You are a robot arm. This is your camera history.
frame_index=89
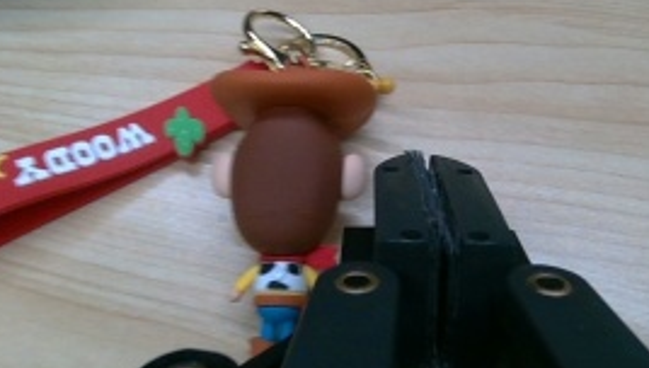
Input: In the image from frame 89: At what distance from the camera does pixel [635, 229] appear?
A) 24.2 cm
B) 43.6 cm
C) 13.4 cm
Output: C
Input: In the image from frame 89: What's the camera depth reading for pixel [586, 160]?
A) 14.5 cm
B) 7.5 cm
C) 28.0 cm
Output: A
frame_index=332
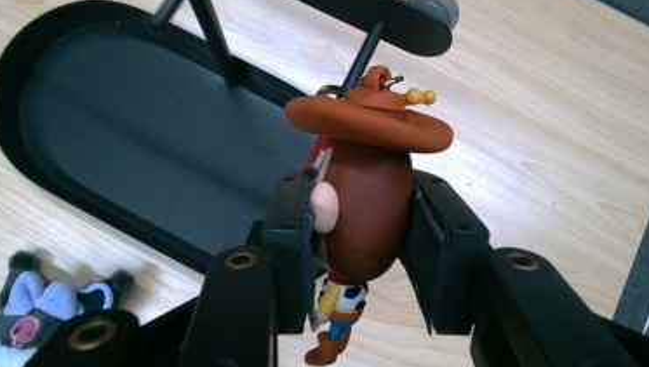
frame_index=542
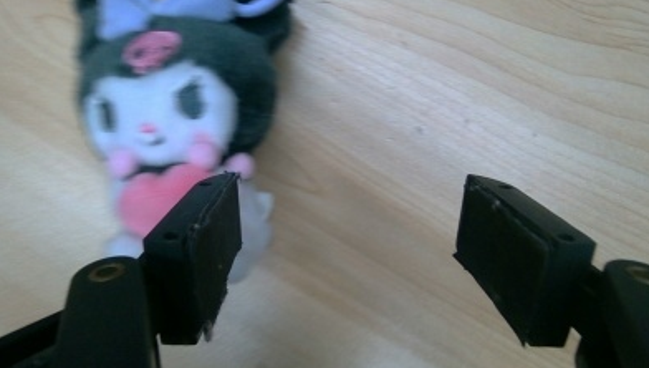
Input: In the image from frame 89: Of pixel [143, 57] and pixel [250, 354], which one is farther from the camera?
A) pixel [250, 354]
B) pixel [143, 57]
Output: B
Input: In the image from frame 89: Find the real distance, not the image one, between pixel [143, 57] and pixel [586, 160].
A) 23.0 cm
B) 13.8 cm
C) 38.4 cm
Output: B
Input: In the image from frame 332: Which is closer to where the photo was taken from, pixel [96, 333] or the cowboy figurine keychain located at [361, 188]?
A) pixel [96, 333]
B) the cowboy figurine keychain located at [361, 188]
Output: A
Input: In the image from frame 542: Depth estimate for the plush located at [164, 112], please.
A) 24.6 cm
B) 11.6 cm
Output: B
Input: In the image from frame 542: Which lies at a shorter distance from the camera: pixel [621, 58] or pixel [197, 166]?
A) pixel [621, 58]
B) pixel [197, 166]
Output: B
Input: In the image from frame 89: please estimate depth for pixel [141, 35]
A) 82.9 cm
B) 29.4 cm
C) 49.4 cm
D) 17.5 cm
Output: D
